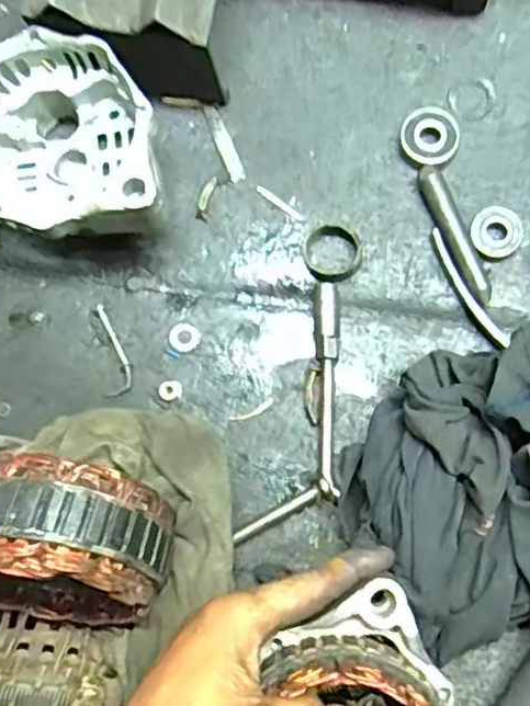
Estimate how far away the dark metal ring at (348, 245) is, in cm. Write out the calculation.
Opposite edges: (301, 253), (362, 253)
Real size ≈ 4.0 cm
Size in the image = 362 - 301 = 61 px
Focal length ≈ 670 px
Depth = focal length · real size / size in the image = 670 · 4.0 / 61 = 43.9 cm
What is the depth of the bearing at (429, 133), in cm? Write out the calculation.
Opposite edges: (398, 136), (460, 136)
Real size ≈ 4.3 cm
Size in the image = 460 - 398 = 62 px
Depth = focal length · real size / size in the image = 670 · 4.3 / 62 = 46.5 cm
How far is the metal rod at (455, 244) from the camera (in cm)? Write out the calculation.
Opposite edges: (421, 168), (487, 305)
Real size ≈ 10.3 cm
Size in the image = √((487 - 421)² + (305 - 168)²) = 152 px
Depth = focal length · real size / size in the image = 670 · 10.3 / 152 = 45.4 cm
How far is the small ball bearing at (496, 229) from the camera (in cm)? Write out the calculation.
Opposite edges: (495, 205), (495, 261)
Real size ≈ 3.8 cm
Size in the image = 261 - 205 = 56 px
Depth = focal length · real size / size in the image = 670 · 3.8 / 56 = 45.5 cm
